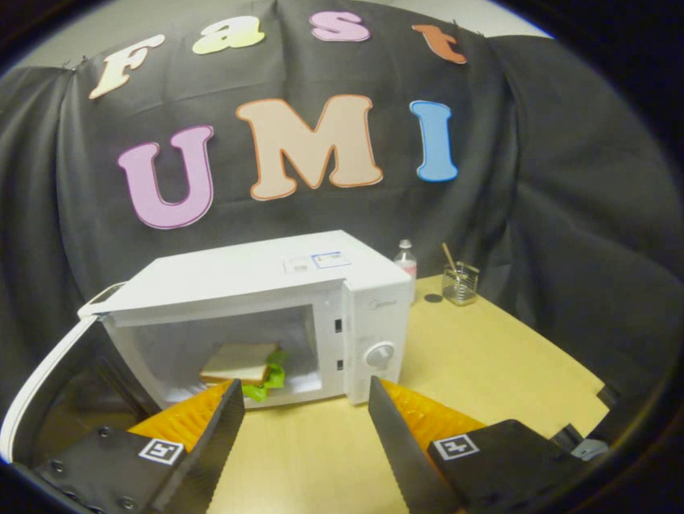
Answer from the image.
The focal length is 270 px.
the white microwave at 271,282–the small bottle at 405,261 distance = 42 cm.
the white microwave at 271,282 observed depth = 29 cm.
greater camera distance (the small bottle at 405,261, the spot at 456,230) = The spot at 456,230.
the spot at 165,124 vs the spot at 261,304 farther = The spot at 165,124.
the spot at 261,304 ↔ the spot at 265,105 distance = 57 cm.
